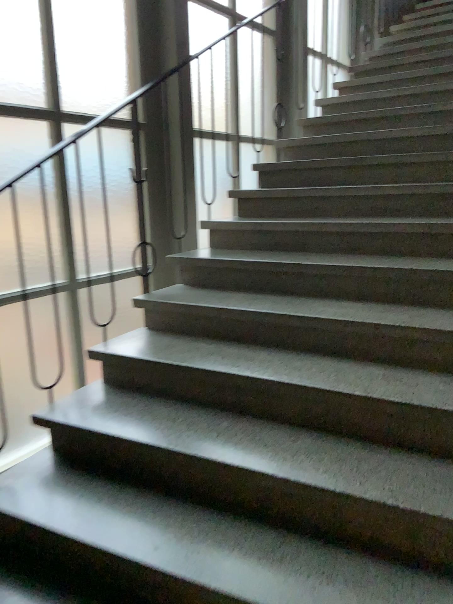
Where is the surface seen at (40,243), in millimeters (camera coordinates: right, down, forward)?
(-806, -228, 2191)

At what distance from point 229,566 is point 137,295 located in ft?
5.81

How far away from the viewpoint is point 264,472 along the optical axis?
1479mm

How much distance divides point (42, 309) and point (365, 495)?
57.1 inches

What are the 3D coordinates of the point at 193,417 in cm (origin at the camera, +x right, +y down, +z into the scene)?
(-12, 44, 181)

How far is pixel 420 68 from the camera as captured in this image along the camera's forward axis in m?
3.91

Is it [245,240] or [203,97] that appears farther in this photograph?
[203,97]

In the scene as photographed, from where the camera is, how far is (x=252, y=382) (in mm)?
1773

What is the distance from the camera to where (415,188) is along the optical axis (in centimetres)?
259

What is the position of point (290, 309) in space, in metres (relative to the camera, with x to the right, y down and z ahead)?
(0.26, 0.06, 2.05)

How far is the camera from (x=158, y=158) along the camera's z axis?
2770mm

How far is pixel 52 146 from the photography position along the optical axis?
2.51m

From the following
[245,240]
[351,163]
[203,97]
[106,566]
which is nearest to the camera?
[106,566]

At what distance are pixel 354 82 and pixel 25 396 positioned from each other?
3.55 meters

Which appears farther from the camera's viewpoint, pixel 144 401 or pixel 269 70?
pixel 269 70

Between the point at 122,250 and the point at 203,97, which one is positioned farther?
the point at 203,97

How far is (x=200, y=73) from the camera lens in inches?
130

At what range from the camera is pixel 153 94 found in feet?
8.99

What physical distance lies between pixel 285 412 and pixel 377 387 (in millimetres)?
323

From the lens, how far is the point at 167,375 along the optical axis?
193 centimetres

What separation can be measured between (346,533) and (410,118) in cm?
266

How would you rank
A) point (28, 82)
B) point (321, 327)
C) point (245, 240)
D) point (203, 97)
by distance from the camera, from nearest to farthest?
point (321, 327), point (28, 82), point (245, 240), point (203, 97)

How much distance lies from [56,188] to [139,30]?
109 cm
